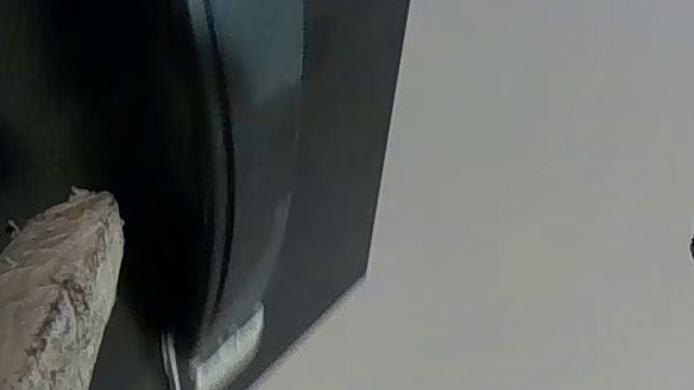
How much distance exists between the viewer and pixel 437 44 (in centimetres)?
39.5

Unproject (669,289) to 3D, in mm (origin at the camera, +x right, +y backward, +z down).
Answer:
(154, -360, 45)

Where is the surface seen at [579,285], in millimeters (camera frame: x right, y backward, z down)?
(116, -378, 45)

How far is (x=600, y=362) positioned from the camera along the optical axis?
1.233 feet

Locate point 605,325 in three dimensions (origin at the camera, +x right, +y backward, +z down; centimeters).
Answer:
(12.8, -37.4, 6.5)

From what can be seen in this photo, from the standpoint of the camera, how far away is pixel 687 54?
13.58 inches

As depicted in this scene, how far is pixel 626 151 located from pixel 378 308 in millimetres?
154

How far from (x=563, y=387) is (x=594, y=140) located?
0.410ft

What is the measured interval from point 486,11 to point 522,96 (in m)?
0.045

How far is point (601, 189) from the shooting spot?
14.49 inches

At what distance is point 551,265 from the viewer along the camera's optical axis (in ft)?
1.252

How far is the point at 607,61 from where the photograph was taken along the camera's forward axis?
1.176ft

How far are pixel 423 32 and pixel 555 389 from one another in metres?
0.194

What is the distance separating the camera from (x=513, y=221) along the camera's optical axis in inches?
15.23

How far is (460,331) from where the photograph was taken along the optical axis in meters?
0.404

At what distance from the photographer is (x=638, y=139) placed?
1.176 feet
